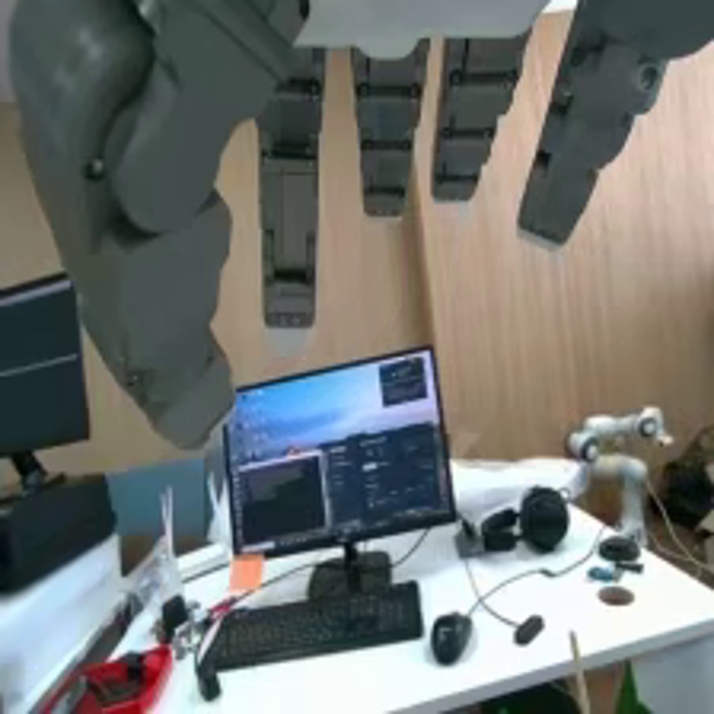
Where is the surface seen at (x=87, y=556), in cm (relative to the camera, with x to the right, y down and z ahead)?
(-70.3, 38.8, 111.1)

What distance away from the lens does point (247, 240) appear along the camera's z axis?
2.690m

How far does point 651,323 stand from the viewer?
2779mm

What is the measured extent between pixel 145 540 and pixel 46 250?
1455 millimetres

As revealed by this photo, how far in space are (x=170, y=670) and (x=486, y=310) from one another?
2.227 m

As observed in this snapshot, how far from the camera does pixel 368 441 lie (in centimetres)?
106.1

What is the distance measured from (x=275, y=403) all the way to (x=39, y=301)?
2.033 feet

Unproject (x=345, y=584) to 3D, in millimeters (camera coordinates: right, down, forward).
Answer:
(-37, 404, 1020)

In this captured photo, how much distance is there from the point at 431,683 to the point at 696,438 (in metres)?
2.895

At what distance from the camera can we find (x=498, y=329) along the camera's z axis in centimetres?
266.0

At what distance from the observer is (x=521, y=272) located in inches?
105.59

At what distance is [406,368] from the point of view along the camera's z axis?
1.073m

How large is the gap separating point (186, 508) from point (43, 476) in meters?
1.213

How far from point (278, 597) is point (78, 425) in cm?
58.5

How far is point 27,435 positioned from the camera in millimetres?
1071

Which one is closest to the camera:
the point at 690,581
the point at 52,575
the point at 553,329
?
the point at 690,581

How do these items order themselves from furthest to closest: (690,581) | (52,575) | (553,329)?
(553,329) → (52,575) → (690,581)

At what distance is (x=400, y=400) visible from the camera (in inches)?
41.96

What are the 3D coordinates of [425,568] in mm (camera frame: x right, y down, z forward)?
(153, 385, 1042)

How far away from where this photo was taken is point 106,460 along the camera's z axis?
2590 mm

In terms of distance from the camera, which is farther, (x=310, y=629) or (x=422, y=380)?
(x=422, y=380)

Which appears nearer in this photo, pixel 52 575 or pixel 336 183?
pixel 52 575

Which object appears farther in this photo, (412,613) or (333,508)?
(333,508)
